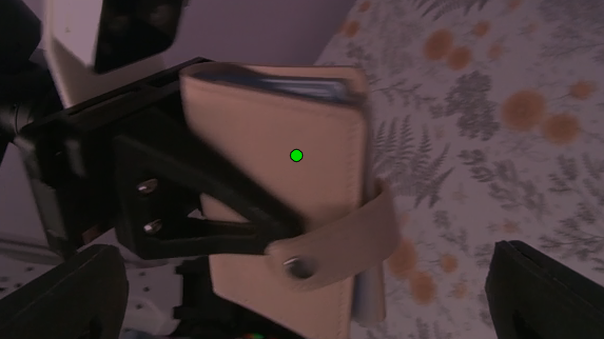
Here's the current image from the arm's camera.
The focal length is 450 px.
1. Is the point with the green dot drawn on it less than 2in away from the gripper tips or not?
no
